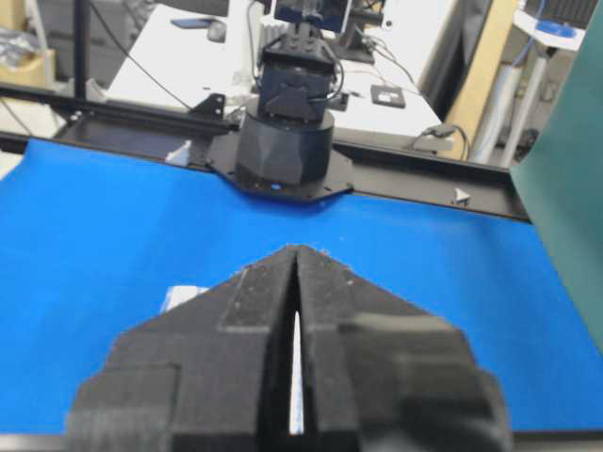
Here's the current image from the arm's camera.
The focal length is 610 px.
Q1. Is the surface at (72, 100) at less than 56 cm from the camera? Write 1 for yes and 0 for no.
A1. 0

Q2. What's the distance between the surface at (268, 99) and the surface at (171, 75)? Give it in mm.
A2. about 548 mm

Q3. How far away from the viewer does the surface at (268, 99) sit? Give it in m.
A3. about 0.676 m

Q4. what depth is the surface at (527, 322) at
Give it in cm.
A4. about 62.0 cm

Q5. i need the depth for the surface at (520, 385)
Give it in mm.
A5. about 548 mm

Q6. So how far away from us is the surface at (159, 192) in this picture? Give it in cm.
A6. about 72.8 cm

